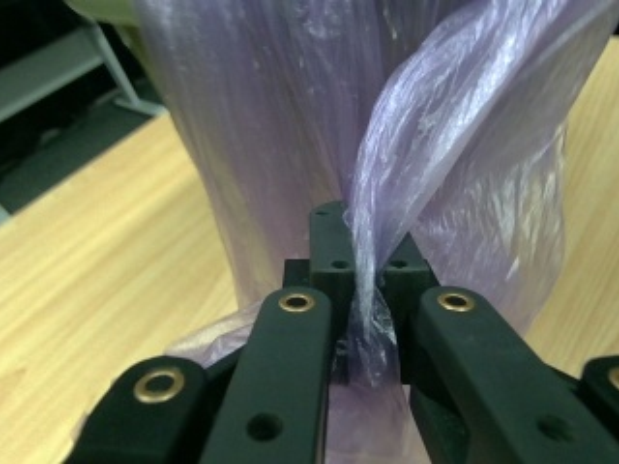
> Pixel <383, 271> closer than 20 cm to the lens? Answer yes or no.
Yes.
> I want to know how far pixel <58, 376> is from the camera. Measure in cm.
26.9
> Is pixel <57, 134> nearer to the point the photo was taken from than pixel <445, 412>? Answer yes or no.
No.
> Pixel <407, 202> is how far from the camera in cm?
9.8
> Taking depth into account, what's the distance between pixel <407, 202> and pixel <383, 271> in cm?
2.3
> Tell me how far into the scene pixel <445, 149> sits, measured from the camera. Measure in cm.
10.1
